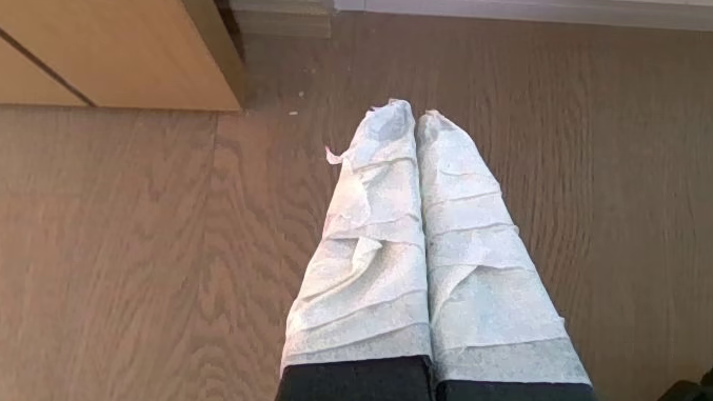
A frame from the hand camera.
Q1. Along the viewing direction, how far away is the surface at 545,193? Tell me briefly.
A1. About 73.3 cm from the camera.

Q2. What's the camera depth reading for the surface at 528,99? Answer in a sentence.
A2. It's roughly 74.9 cm from the lens.

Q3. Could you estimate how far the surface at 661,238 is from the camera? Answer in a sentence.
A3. I'd estimate 72.6 cm.

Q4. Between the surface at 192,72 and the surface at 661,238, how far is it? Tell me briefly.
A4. Roughly 50.4 cm.

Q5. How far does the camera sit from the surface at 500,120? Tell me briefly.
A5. About 74.5 cm from the camera.

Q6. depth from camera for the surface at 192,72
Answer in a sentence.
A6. The depth is 59.9 cm.

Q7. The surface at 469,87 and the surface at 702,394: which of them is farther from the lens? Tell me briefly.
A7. Farther: the surface at 469,87

